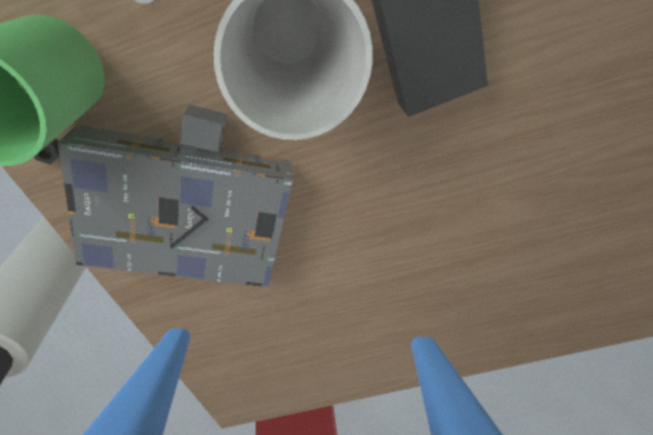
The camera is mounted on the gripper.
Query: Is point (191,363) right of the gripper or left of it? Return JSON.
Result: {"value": "left"}
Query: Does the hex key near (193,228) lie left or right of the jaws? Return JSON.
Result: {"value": "left"}
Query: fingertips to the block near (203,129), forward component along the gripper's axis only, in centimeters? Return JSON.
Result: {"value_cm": 18.3}
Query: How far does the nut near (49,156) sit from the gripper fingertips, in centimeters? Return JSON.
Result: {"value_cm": 28.6}
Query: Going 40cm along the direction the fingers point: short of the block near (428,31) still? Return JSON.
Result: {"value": false}
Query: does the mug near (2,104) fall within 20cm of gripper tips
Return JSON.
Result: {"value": false}
